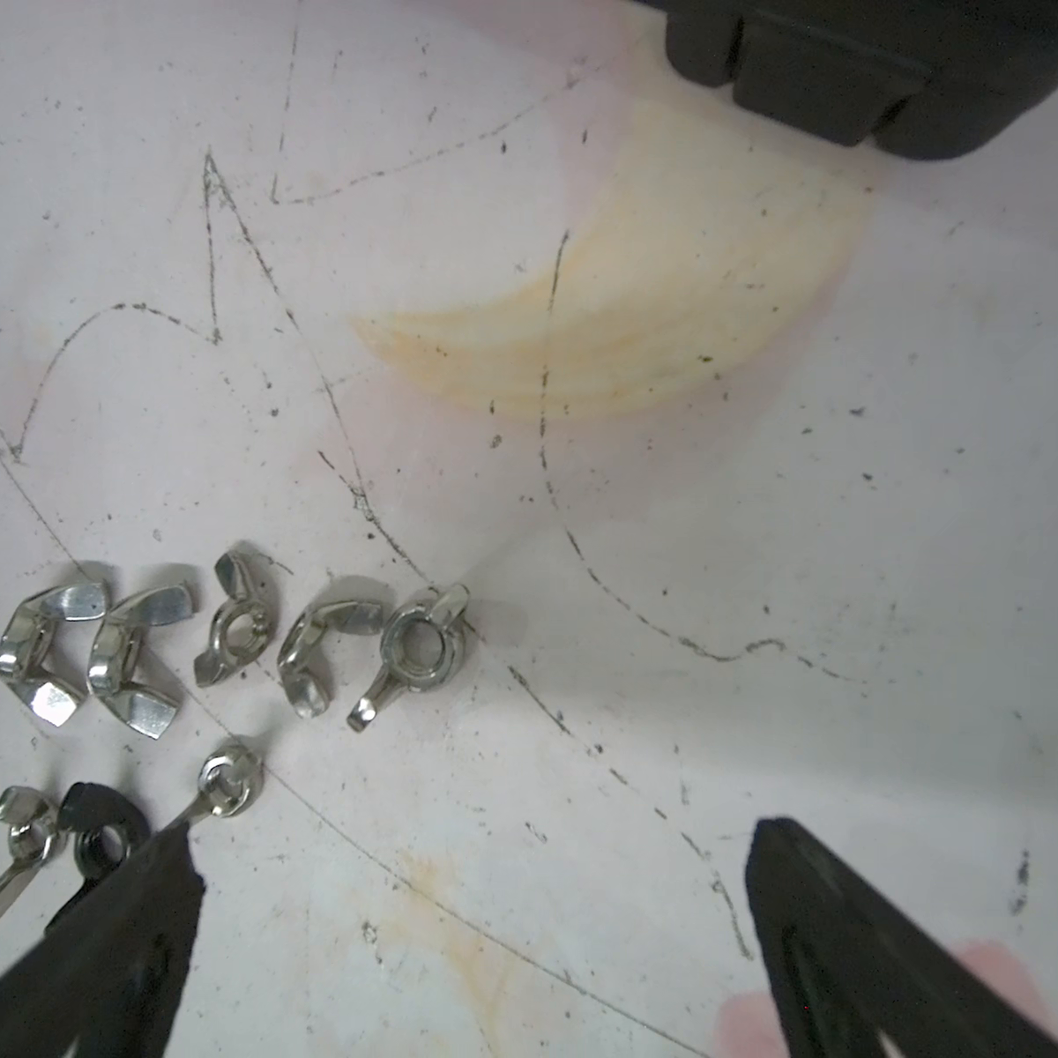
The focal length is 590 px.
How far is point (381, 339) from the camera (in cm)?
15.6
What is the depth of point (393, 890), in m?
0.151
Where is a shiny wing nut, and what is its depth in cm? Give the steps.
Location: (40, 689)
Opposite edges: (30, 710), (62, 586)
Apparent size = √((62 - 30)² + (710 - 586)²) = 128 px
Real size ≈ 3.3 cm
Distance from the camera = focal length × real size / apparent size = 590 × 3.3 / 128 = 15.2 cm
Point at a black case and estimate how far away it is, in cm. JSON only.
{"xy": [922, 75], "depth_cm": 10.4}
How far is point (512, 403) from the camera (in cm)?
14.9
